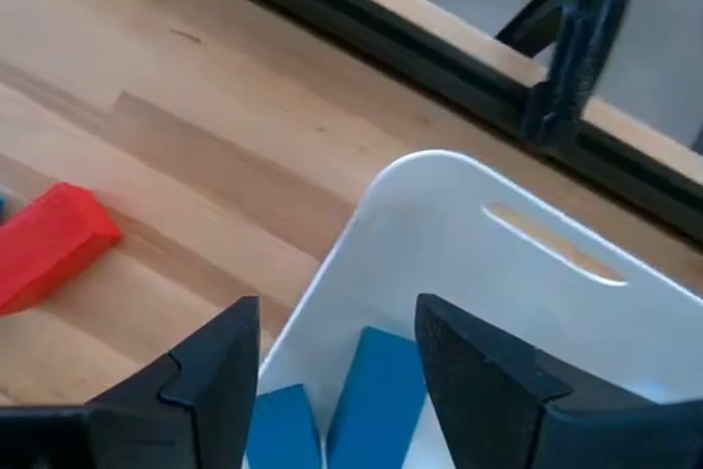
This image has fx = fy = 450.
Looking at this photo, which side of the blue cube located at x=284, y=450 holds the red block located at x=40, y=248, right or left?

left

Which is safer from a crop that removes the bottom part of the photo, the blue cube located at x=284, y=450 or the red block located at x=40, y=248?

the red block

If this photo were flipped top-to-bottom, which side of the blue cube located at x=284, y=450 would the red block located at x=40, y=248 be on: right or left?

left

